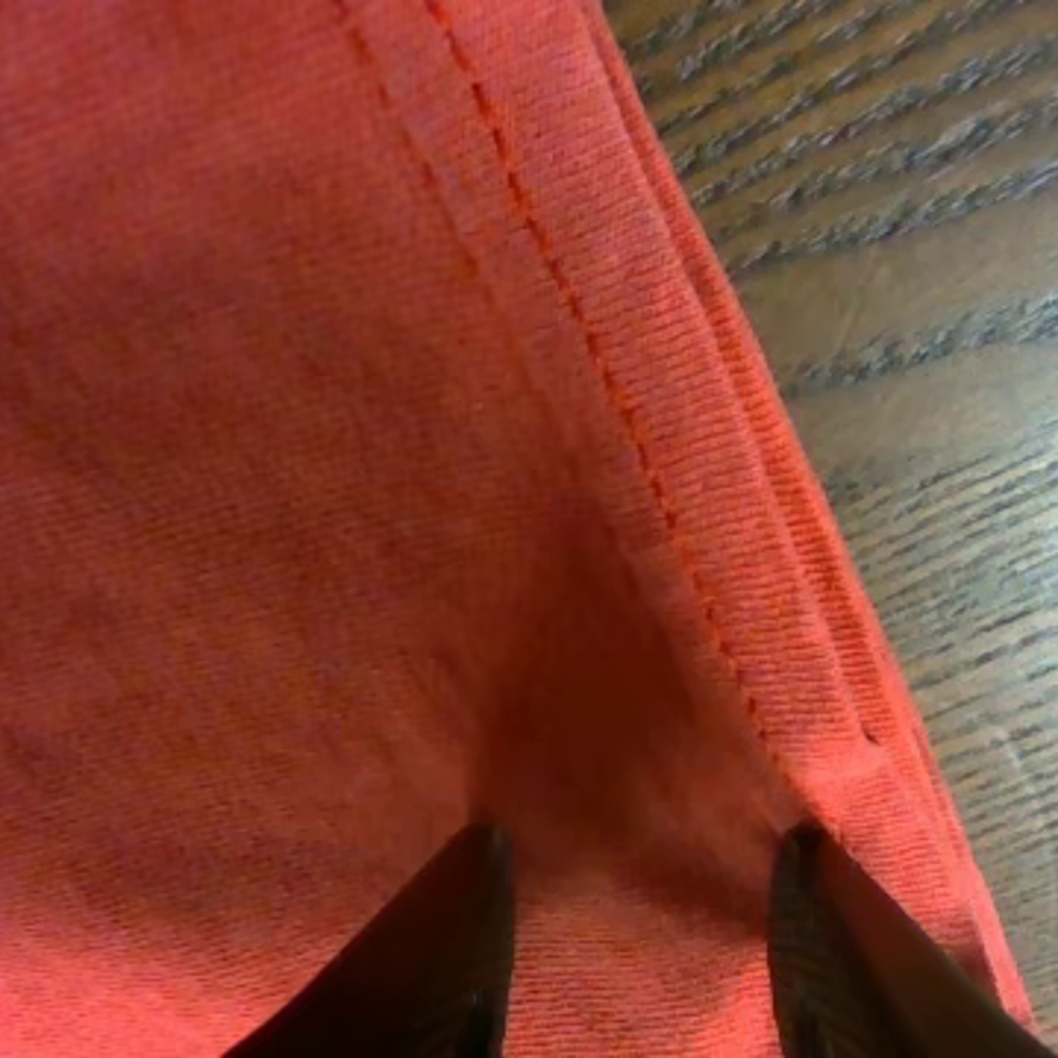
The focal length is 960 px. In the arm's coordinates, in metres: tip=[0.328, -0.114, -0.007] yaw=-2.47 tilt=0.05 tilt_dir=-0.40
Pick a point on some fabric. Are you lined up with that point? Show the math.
Fabric: pixel (271, 533)
Going straight down, the gripper lands at: (636, 865)
Offset right in the picture ~ -0.034 m
Offset up in the picture ~ 0.035 m
Picture right, in the arm's axes = (cos(yaw), sin(yaw)) = (cos(-2.47), sin(-2.47)) = (-0.783, -0.622)
Picture up, in the arm's axes = (-sin(yaw), cos(yaw)) = (0.622, -0.783)
Move = offset right * picture right + offset up * picture up = -0.034 * (-0.783, -0.622) + 0.035 * (0.622, -0.783) = (0.048, -0.006) m
Goal = tip + move = (0.328, -0.114) + (0.048, -0.006) = (0.376, -0.120) m
Length of the move = sqrt(0.048**2 + (-0.006)**2) = 0.048 m
Lined up (within 0.02 m)? 0.048 >= 0.02, so no
